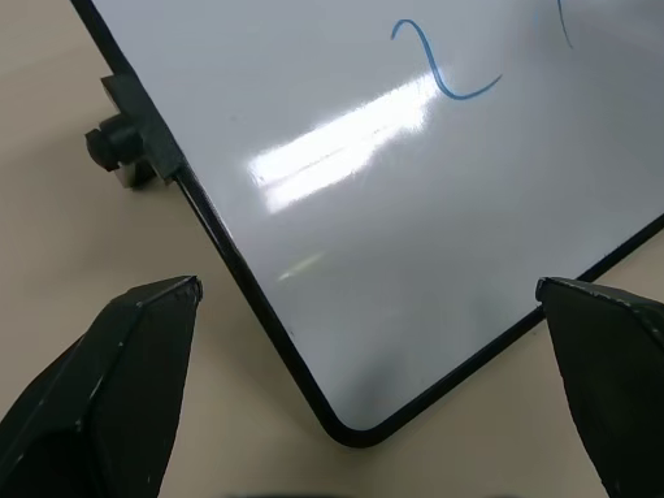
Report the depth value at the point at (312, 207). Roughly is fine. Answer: 15 centimetres
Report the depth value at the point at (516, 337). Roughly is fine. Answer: 16 centimetres
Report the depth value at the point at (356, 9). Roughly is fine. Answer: 16 centimetres
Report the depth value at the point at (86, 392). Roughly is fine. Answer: 6 centimetres
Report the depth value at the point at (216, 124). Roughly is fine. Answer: 15 centimetres
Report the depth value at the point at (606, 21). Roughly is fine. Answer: 19 centimetres
